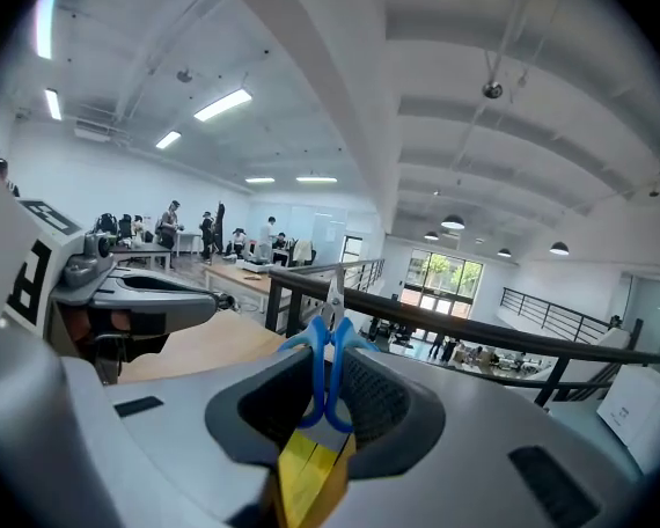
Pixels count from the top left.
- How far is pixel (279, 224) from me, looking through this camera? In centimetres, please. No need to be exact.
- 582 cm
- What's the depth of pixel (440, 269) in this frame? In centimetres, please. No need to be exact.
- 592 cm
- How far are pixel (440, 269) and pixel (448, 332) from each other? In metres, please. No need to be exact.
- 6.49 m
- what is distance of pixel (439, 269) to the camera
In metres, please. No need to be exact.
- 5.93 m
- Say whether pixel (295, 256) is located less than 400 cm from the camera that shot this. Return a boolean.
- True
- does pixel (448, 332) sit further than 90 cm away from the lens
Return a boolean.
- False
